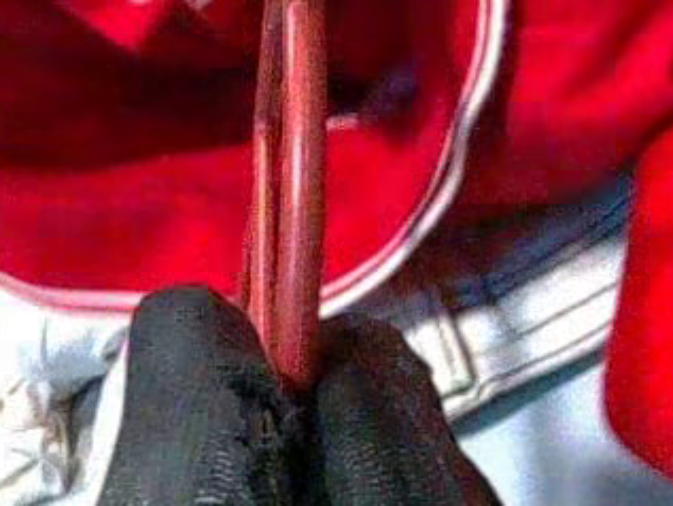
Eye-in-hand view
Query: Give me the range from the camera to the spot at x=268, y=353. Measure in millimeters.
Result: 87
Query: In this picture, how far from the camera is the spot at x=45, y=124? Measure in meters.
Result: 0.211
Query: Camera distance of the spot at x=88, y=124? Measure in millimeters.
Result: 215
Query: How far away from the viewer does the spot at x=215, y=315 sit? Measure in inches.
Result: 3.2
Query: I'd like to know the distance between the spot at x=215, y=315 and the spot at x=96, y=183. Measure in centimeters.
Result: 14.2
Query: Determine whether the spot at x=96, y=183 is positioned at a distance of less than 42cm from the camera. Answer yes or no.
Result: yes
